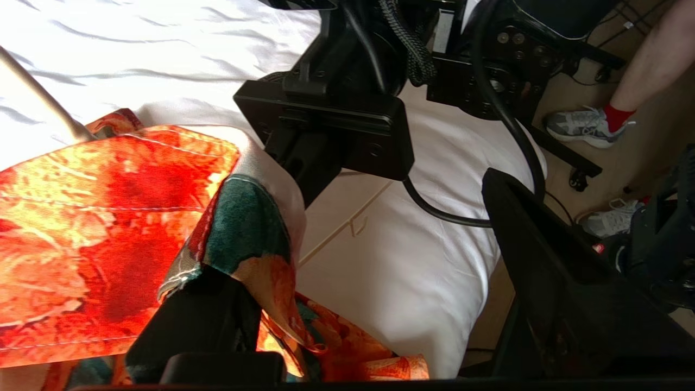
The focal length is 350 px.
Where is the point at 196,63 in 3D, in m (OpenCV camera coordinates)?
(-0.196, -0.178, 0.452)

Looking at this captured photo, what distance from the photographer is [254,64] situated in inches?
18.30

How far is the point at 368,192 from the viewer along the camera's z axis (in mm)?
427

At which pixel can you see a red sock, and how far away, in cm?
(613, 117), 123.2 cm

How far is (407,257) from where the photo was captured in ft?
1.315

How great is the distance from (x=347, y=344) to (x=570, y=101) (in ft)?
4.804

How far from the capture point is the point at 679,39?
978 millimetres

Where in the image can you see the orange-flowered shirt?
[98, 228]

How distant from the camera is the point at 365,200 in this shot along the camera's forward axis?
422mm

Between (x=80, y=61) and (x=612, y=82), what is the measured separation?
1.772m

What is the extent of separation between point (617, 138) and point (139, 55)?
1.500 meters

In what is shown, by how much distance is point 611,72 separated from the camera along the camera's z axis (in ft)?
4.810

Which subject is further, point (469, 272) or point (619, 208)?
point (619, 208)

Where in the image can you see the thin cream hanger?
[336, 233]

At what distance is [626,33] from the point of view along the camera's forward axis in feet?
4.741

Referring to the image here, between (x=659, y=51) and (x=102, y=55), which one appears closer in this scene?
(x=102, y=55)

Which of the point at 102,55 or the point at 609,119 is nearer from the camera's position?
the point at 102,55

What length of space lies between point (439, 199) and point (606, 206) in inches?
42.60

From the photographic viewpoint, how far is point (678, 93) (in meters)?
1.433

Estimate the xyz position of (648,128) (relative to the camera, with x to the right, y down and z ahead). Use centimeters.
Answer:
(115.4, -28.4, 135.1)
